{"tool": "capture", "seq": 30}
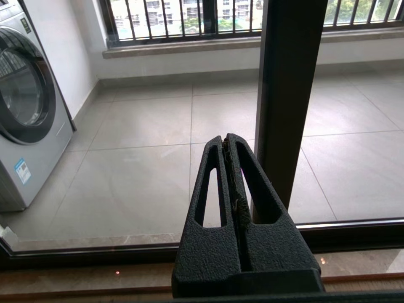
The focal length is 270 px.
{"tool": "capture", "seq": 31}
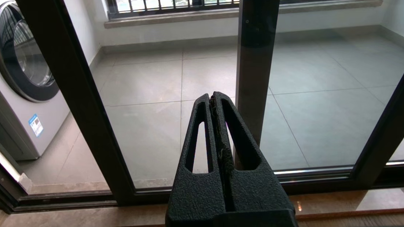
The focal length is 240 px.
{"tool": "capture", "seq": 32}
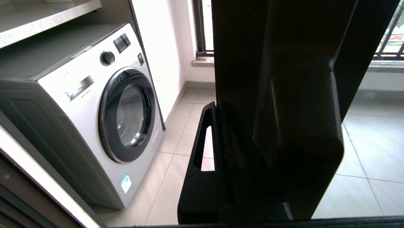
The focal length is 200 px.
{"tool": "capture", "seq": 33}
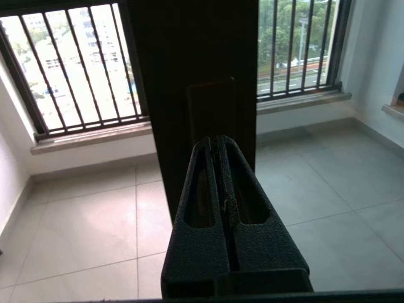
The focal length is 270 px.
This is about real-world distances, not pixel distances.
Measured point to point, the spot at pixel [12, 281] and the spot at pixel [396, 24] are 2.67 m apart.
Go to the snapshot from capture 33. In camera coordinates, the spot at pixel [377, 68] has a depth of 1.94 m.
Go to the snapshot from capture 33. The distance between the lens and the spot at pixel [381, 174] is 1.67 m.
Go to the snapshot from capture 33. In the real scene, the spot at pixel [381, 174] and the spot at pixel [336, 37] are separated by 1.08 m, point to point.
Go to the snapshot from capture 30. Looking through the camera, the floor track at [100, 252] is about 0.91 m away.
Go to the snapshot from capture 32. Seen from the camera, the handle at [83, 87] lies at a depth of 0.73 m.
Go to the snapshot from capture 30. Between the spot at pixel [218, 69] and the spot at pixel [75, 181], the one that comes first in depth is the spot at pixel [75, 181].
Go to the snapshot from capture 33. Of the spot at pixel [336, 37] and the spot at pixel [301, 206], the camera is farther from the spot at pixel [336, 37].
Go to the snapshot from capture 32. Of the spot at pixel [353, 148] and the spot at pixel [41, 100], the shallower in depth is the spot at pixel [41, 100].
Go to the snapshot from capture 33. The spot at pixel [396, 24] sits 1.76 m from the camera.
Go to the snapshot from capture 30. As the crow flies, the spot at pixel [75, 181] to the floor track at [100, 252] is 0.48 m.
